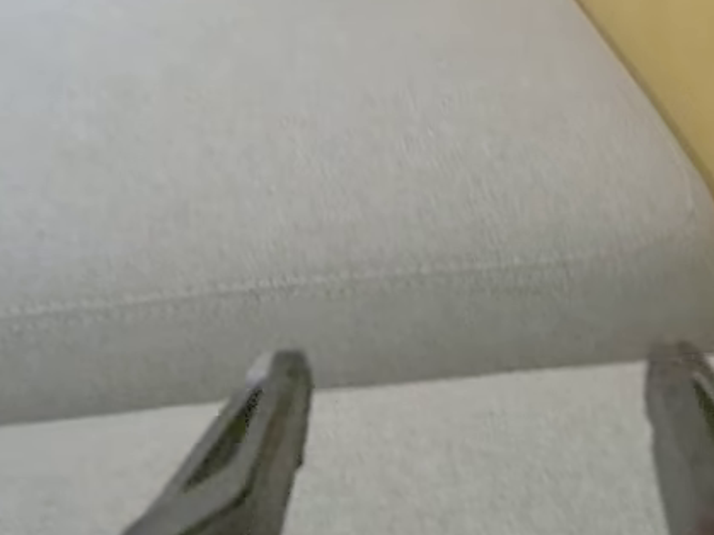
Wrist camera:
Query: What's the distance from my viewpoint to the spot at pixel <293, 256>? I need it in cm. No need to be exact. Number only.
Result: 43
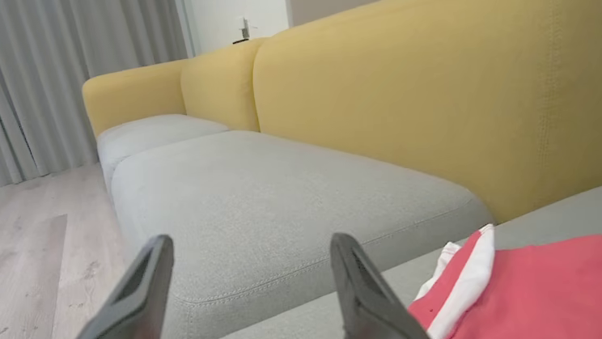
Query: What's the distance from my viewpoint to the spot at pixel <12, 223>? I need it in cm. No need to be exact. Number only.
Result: 193
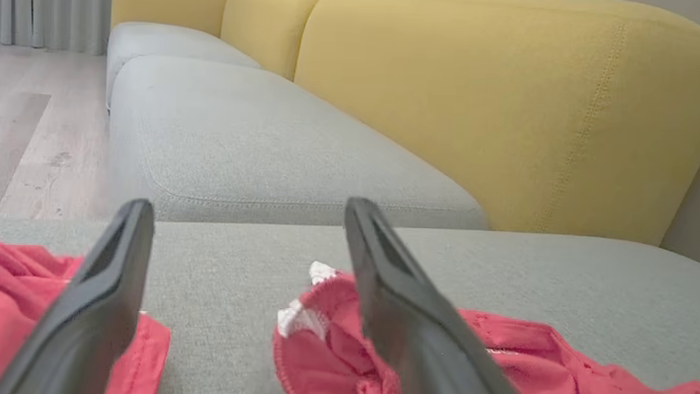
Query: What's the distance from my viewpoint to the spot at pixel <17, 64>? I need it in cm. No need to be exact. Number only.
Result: 239
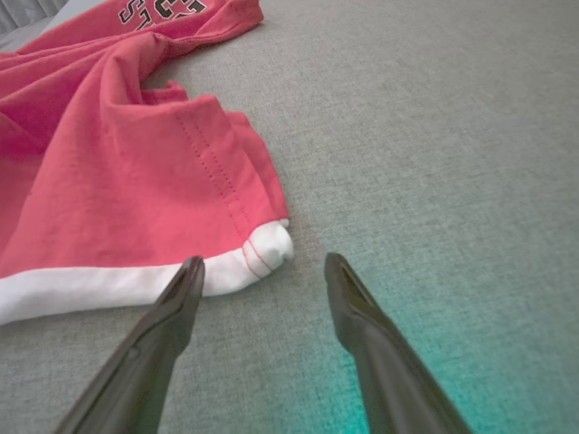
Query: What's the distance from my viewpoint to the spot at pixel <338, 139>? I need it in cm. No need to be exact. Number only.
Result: 15
